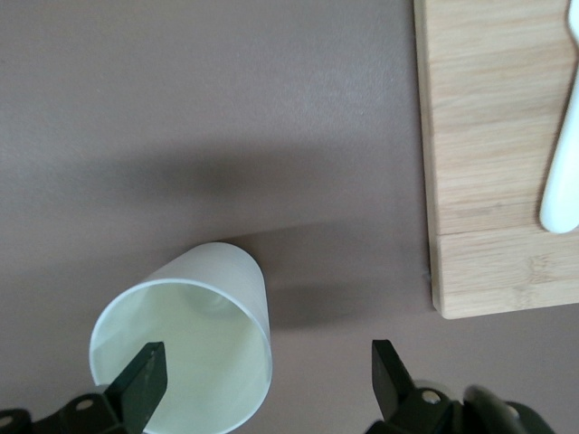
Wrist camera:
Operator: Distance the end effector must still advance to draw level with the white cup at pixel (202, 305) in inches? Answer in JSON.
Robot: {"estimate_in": 2.4}
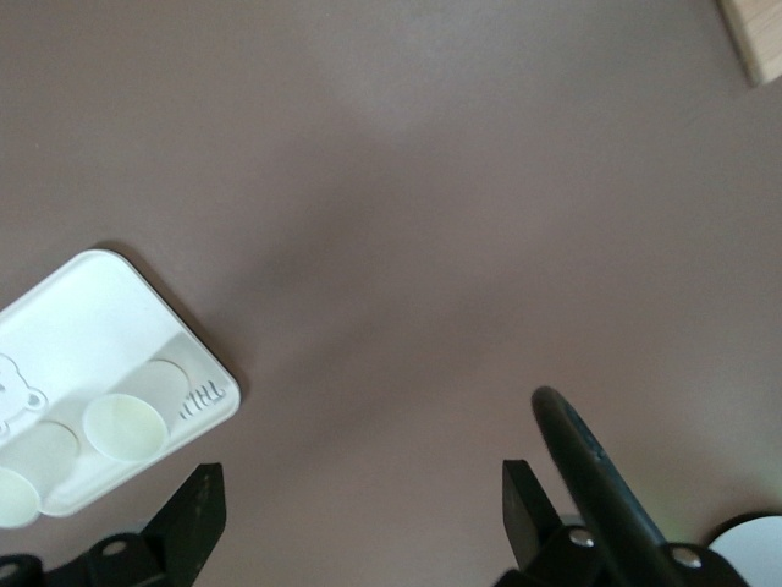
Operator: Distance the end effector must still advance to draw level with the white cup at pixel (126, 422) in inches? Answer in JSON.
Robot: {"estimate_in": 10.8}
